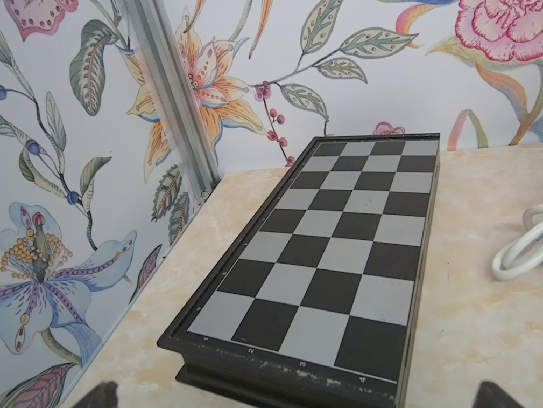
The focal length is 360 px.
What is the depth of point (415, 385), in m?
0.227
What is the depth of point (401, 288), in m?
0.244
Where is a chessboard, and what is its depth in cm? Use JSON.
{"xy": [289, 334], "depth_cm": 23.2}
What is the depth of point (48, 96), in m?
0.355
